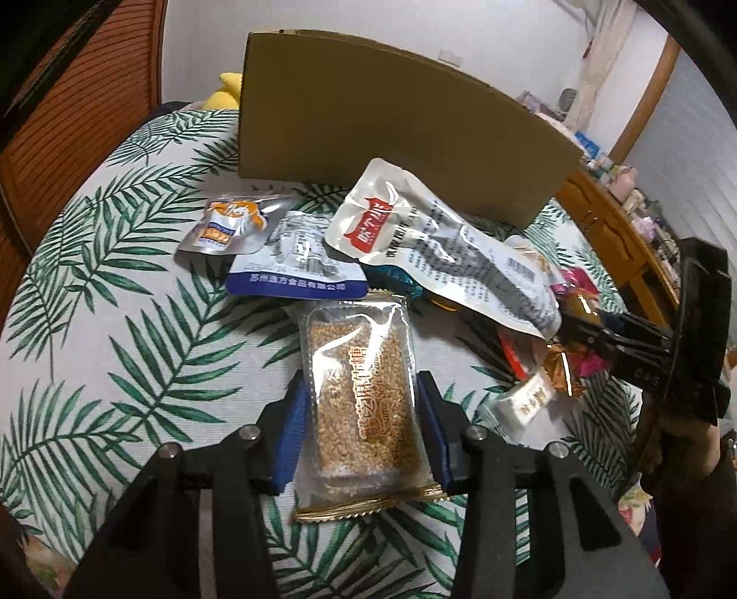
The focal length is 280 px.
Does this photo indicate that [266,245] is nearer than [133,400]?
No

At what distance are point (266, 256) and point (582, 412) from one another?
0.816 ft

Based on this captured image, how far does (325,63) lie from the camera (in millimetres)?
133

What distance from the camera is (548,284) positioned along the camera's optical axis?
0.610 feet

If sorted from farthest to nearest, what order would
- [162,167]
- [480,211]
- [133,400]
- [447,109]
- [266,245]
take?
1. [480,211]
2. [162,167]
3. [447,109]
4. [266,245]
5. [133,400]

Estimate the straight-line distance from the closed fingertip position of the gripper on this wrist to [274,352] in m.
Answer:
0.046

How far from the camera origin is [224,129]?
0.250 metres

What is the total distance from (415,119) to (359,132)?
4.3 cm

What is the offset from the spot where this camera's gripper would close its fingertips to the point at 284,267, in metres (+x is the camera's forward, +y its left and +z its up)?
(0.001, 0.039, 0.053)

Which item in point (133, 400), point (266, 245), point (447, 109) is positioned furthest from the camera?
point (447, 109)

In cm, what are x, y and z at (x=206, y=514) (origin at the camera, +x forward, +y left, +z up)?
(8.0, 6.7, -8.8)

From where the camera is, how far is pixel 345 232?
14.8 centimetres

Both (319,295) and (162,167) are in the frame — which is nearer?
(319,295)

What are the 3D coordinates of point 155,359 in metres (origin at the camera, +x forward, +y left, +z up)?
(0.110, 0.105, -0.027)

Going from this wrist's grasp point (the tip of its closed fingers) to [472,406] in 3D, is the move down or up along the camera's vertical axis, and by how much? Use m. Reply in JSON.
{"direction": "down", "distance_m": 0.022}

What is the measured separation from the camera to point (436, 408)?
0.092 metres

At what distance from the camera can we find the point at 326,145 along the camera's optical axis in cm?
19.2

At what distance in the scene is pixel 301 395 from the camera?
10.1 cm

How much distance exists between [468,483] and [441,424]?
24 millimetres

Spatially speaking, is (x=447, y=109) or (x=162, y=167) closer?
(x=447, y=109)

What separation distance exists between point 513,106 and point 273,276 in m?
0.214

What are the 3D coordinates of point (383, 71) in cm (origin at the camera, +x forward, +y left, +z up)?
(14.1, -1.2, 15.6)

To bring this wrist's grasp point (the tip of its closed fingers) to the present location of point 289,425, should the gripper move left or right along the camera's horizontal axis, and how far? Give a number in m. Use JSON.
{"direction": "left", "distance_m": 0.024}

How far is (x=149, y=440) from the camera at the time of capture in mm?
89

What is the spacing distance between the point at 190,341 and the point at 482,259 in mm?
164

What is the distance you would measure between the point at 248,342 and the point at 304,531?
94 mm

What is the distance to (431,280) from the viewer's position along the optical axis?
15.0 centimetres
